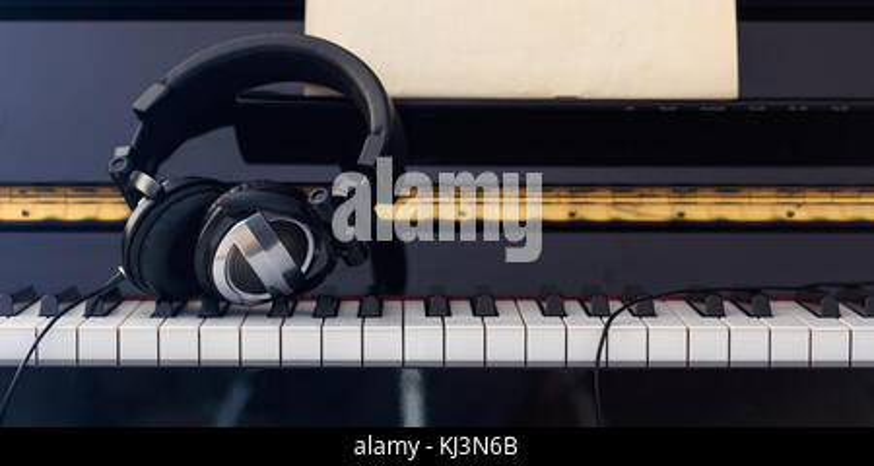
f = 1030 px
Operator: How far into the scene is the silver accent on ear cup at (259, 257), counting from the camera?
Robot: Looks like 0.580 meters.
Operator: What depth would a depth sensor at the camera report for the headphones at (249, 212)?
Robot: Roughly 0.585 meters from the viewpoint.
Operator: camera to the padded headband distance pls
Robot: Roughly 0.632 meters from the viewpoint.
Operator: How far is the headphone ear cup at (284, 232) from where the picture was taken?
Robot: I'd say 0.591 meters.
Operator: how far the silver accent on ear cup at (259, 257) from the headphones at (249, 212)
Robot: Around 0.026 meters, point to point.
